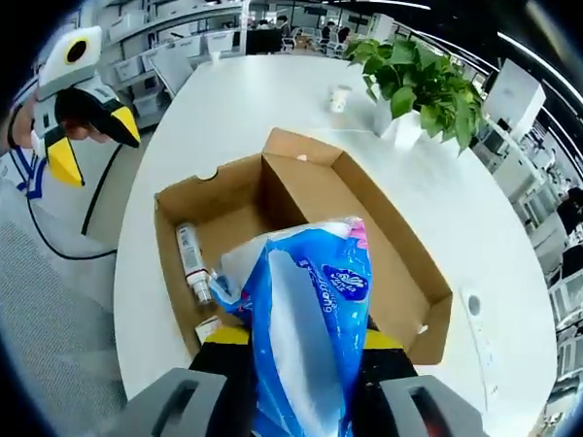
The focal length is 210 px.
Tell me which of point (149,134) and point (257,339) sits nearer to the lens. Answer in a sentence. Of point (149,134) and point (257,339), nearest the camera position is point (257,339).
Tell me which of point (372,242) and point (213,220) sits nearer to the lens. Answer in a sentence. Of point (372,242) and point (213,220), nearest the camera position is point (372,242).
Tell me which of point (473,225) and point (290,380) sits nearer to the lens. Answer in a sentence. Of point (473,225) and point (290,380), nearest the camera position is point (290,380).
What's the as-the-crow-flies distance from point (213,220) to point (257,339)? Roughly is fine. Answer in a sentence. The estimated distance from point (257,339) to point (213,220) is 26 centimeters.
